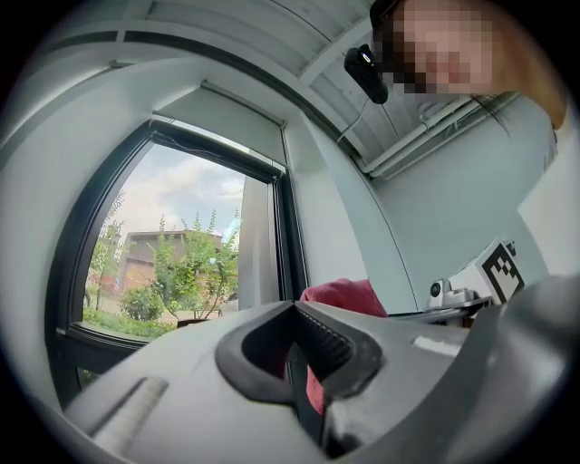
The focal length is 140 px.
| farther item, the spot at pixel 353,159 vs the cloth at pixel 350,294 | The spot at pixel 353,159 |
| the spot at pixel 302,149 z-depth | 71.0 cm |
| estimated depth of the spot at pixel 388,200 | 157.9 cm |
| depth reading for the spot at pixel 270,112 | 92.1 cm |
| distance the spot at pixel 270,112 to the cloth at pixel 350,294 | 134.3 cm |
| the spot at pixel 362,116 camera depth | 121.7 cm |
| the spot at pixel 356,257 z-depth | 36.9 cm |
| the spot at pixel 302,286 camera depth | 47.7 cm |
